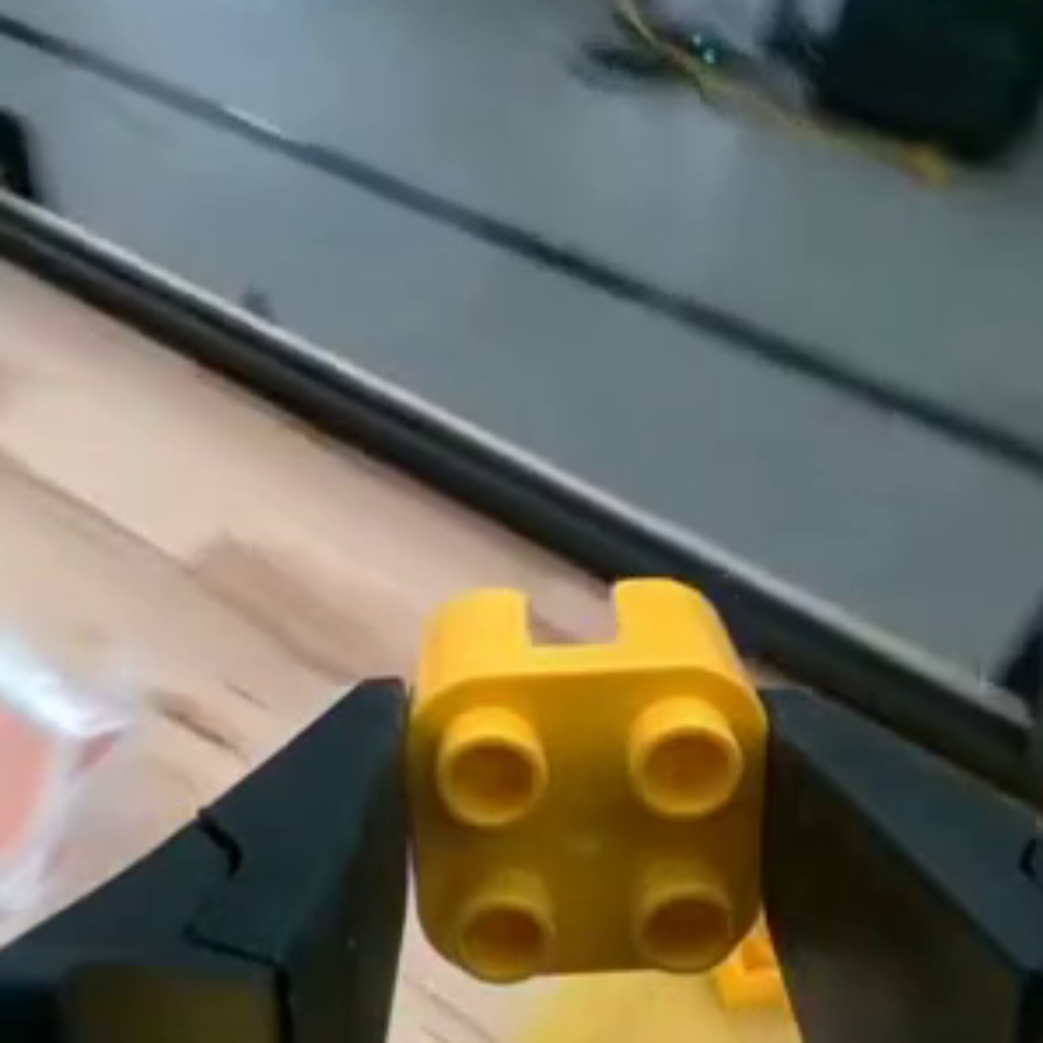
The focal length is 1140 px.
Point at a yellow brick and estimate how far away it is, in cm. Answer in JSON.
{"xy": [582, 743], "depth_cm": 9.6}
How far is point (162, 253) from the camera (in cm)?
216.9
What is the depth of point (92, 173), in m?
2.357
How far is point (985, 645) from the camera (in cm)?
162.4
